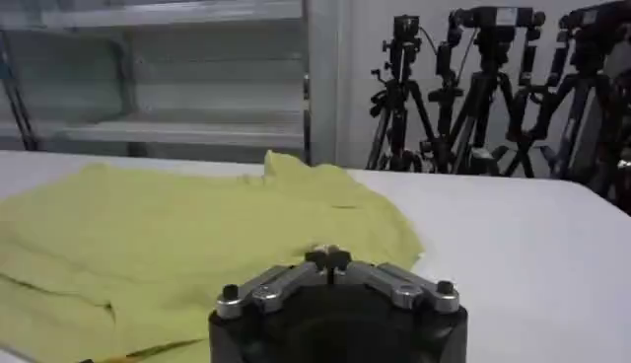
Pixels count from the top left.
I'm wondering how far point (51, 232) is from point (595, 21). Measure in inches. The distance is about 49.1 in.
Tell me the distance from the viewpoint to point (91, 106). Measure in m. Around 1.263 m.
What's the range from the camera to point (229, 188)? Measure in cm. About 44.7 cm.
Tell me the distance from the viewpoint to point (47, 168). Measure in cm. Around 54.5 cm.
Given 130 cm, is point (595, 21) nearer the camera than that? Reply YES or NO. YES
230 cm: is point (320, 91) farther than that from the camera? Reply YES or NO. NO
